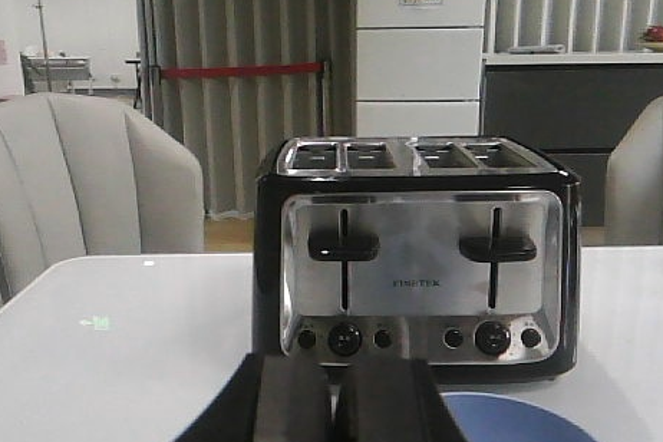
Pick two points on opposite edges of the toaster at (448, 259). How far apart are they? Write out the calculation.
True size: about 24.7 cm
Edge pixels: (254, 259), (579, 259)
Apparent size = 579 - 254 = 325 px
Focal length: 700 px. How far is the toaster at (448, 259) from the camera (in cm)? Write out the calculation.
Depth = focal length * true size / apparent size = 700 * 24.7 / 325 = 53.2 cm
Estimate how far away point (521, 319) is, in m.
0.547
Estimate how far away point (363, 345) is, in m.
0.545
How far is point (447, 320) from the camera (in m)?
0.548
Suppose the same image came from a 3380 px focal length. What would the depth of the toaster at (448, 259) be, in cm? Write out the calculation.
Depth = focal length * true size / apparent size = 3380 * 24.7 / 325 = 256.9 cm
